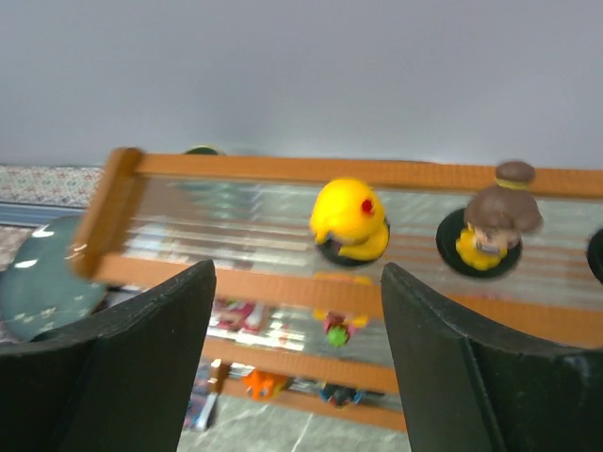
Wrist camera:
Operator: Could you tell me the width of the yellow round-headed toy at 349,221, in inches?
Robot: 1.5 inches
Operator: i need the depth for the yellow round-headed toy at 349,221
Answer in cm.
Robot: 17.7 centimeters
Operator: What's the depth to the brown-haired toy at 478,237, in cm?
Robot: 18.6 centimeters
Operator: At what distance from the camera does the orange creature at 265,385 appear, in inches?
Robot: 16.1 inches
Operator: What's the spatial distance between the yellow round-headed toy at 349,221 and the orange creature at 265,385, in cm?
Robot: 30.2 centimeters
